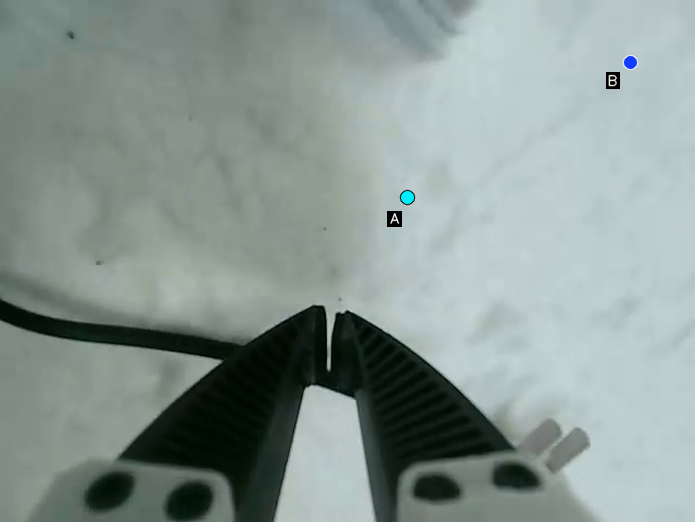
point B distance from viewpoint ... 10.9 cm
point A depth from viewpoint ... 11.8 cm
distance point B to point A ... 5.7 cm
